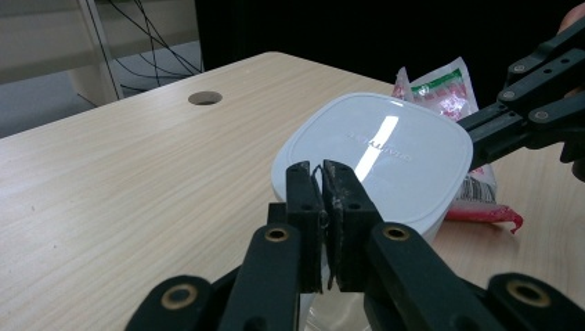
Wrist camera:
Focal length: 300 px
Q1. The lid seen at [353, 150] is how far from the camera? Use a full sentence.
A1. The estimated depth of the lid seen at [353, 150] from the camera is 144 mm.

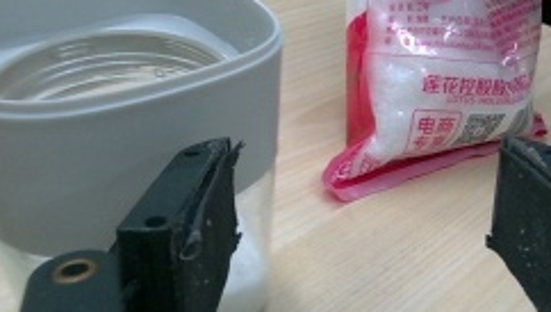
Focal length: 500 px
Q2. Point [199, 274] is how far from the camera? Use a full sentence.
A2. The estimated depth of point [199, 274] from the camera is 77 mm.

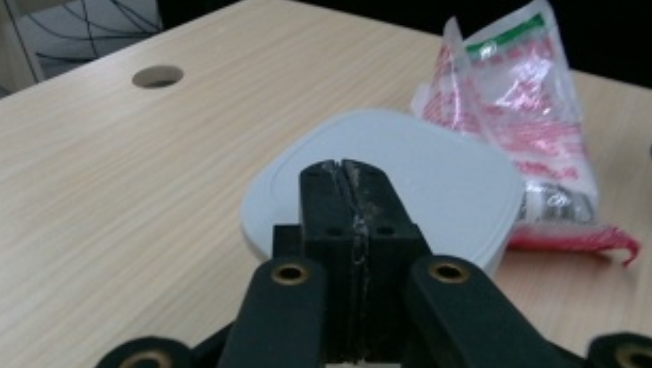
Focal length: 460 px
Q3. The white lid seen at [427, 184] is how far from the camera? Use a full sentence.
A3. The estimated depth of the white lid seen at [427, 184] from the camera is 143 mm.

